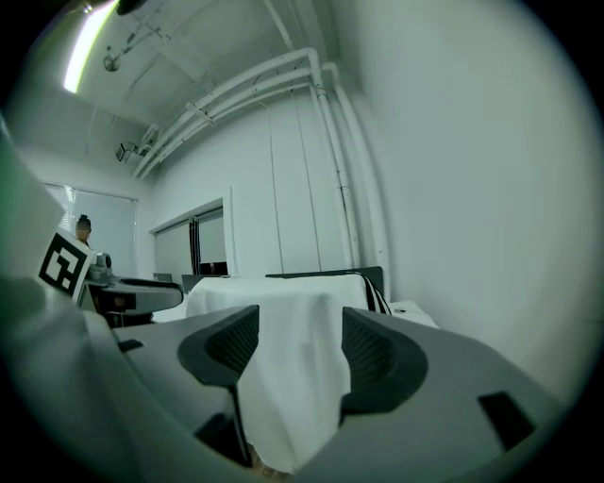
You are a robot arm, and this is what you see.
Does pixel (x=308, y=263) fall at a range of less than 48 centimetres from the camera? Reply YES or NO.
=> NO
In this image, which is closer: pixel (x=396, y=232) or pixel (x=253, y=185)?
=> pixel (x=396, y=232)
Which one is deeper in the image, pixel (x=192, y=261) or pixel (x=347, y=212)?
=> pixel (x=192, y=261)
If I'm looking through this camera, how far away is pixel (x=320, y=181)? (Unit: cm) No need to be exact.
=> 105
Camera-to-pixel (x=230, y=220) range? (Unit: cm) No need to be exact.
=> 124
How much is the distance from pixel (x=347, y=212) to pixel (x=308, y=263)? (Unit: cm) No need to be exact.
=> 47
